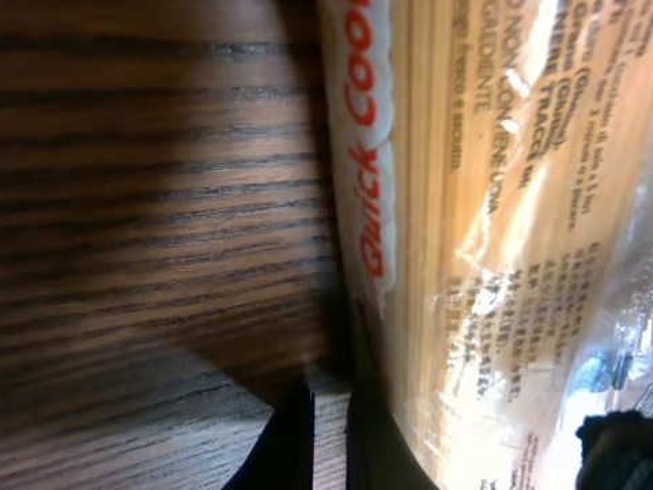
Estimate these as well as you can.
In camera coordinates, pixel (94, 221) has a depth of 6 centimeters.
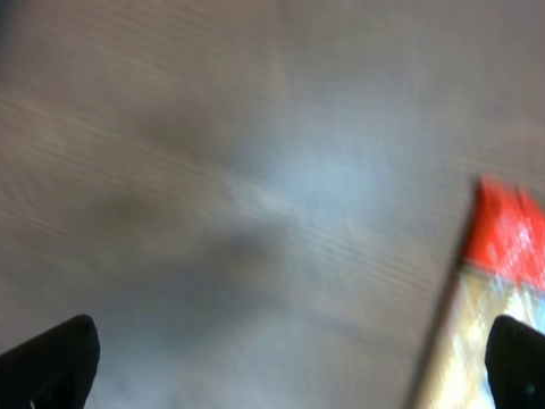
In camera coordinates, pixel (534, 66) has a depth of 28 centimeters.
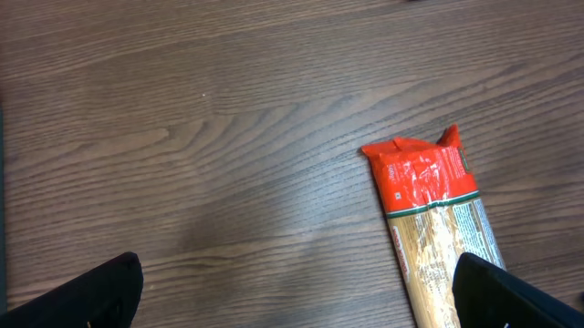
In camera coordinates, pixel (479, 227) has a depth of 25 centimeters.
